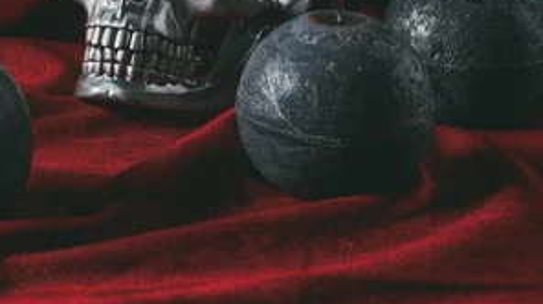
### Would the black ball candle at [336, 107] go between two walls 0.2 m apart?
yep

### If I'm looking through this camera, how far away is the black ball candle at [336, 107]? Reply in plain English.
The photo places the black ball candle at [336, 107] at a depth of 1.165 m.

